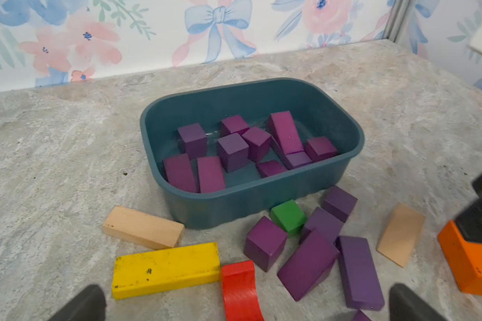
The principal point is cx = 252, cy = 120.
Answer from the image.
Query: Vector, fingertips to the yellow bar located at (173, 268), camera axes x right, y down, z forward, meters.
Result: (-0.065, 0.064, 0.159)
